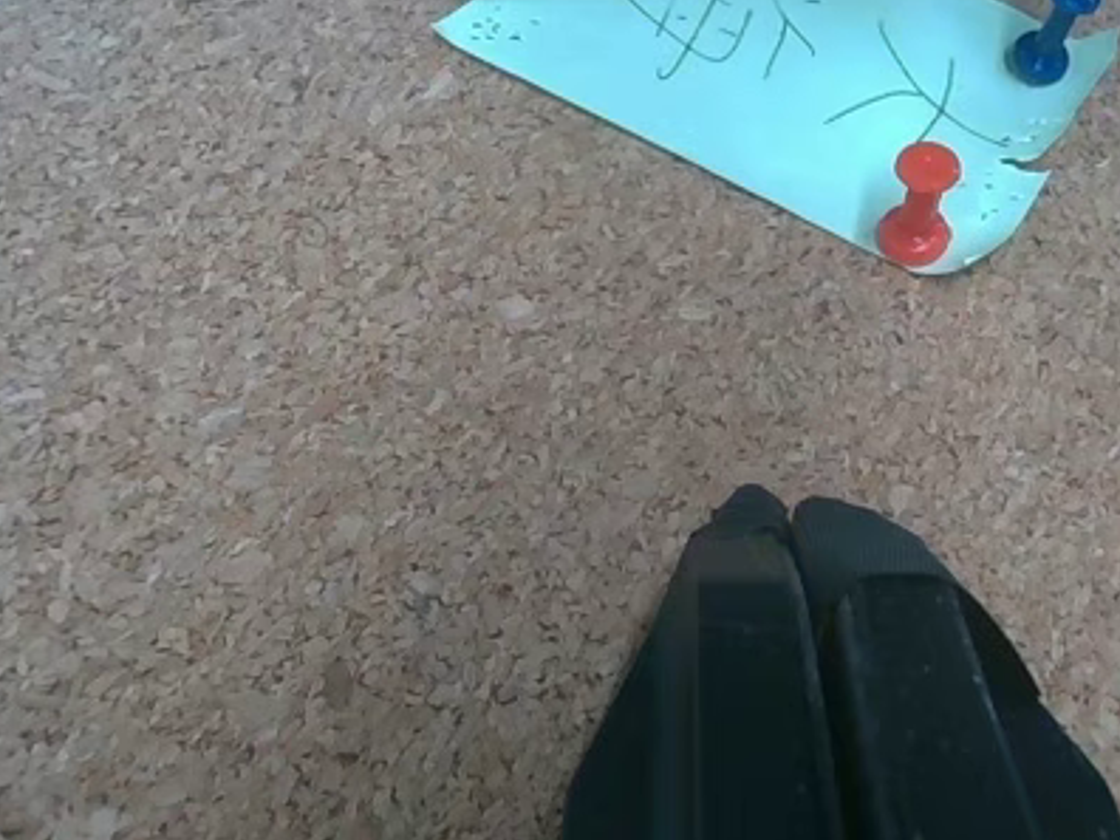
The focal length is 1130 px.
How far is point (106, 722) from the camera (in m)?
0.09
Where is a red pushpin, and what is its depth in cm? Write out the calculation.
Location: (914, 230)
Edges: (905, 263), (939, 146)
Span in pixels = sqrt((939 - 905)^2 + (263 - 146)^2) = 122 px
True span ≈ 1.3 cm
Depth = focal length * true span / span in pixels = 1130 * 1.3 / 122 = 12.0 cm
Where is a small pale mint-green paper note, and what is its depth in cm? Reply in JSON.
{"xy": [770, 46], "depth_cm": 14.3}
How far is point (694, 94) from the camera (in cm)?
13.7
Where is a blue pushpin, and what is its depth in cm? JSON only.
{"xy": [1042, 60], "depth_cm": 14.1}
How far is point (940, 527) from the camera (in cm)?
10.9
